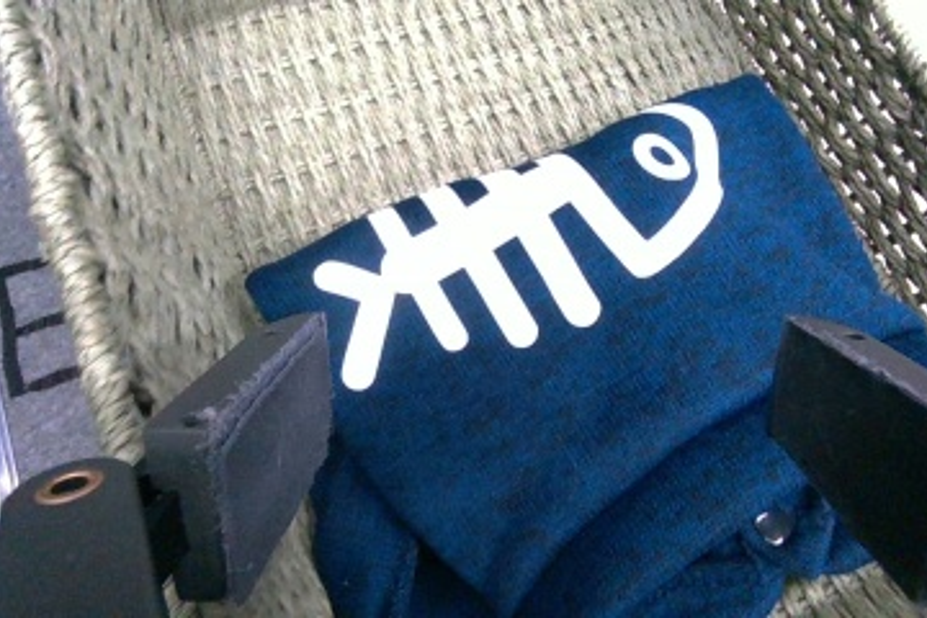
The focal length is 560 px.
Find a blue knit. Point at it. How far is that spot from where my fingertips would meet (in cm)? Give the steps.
Where the fingertips would meet: pixel (549, 346), depth ≈ 11.4 cm
Blue knit: pixel (629, 392), depth ≈ 17.0 cm
Ahead = object depth − fingertip depth = 17.0 − 11.4 = 5.6 cm
Right of the fingertips ≈ 2.9 cm
Down from the fingertips ≈ 1.8 cm
Distance = √(ahead² + right² + down²) = √(5.6² + 2.9² + 1.8²) = 6.6 cm
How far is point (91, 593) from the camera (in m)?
0.048
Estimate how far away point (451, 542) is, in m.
0.162
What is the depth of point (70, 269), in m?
0.102
